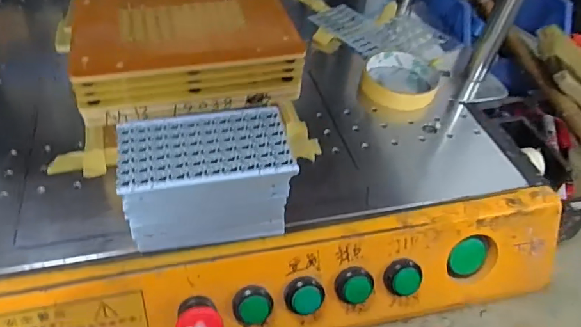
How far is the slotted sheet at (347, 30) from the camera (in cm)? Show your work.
Endpoints: (312, 38), (397, 33)
Actual size ≈ 11.0 cm
Apparent size = sqrt((397 - 312)^2 + (38 - 33)^2) = 85 px
Focal length ≈ 440 px
Distance = focal length * actual size / apparent size = 440 * 11.0 / 85 = 56.9 cm
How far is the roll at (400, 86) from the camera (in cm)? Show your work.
Endpoints: (360, 82), (439, 82)
Actual size ≈ 8.7 cm
Apparent size = 439 - 360 = 79 px
Distance = focal length * actual size / apparent size = 440 * 8.7 / 79 = 48.5 cm
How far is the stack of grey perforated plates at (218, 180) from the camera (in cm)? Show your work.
Endpoints: (115, 173), (298, 173)
Actual size ≈ 14.0 cm
Apparent size = 298 - 115 = 183 px
Distance = focal length * actual size / apparent size = 440 * 14.0 / 183 = 33.7 cm
